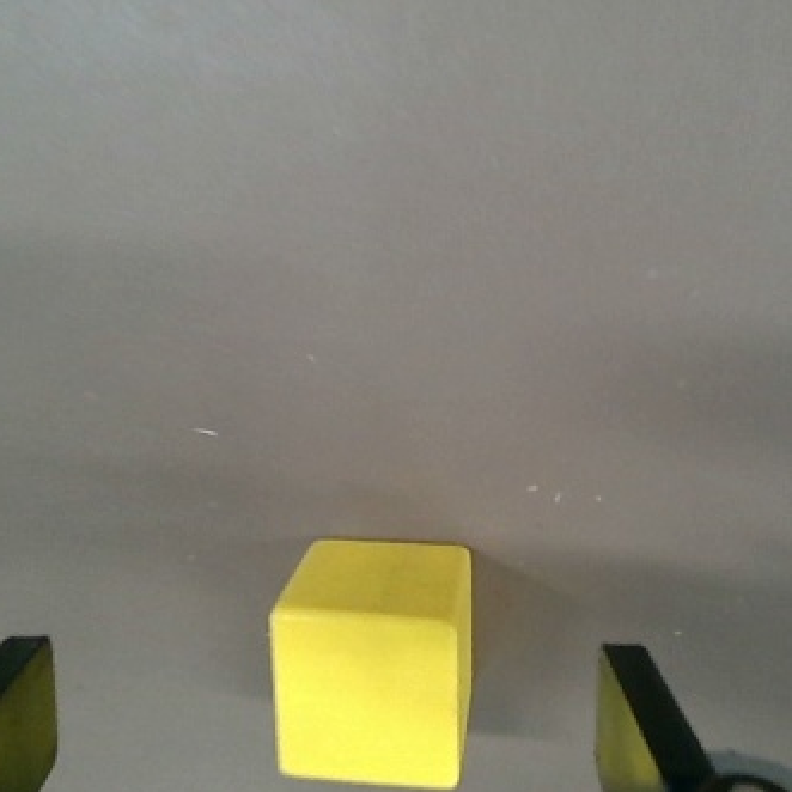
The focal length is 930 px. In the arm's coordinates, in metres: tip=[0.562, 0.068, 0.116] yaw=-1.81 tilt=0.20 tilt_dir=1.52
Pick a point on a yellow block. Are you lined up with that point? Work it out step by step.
Yellow block: pixel (372, 666)
Spot straight below the gripper: (433, 468)
Gap right in the picture: about -0.009 m
Gap up in the picture: about -0.039 m
Picture right, in the arm's axes = (cos(yaw), sin(yaw)) = (cos(-1.81), sin(-1.81)) = (-0.237, -0.972)
Picture up, in the arm's axes = (-sin(yaw), cos(yaw)) = (0.972, -0.237)
Move = gap right * picture right + gap up * picture up = -0.009 * (-0.237, -0.972) + (-0.039) * (0.972, -0.237) = (-0.036, 0.018) m
Target = tip + move = (0.562, 0.068) + (-0.036, 0.018) = (0.526, 0.086) m
Distance to move = sqrt((-0.036)^2 + 0.018^2) = 0.040 m
Lined up (within 0.02 m)? 0.040 >= 0.02, so no
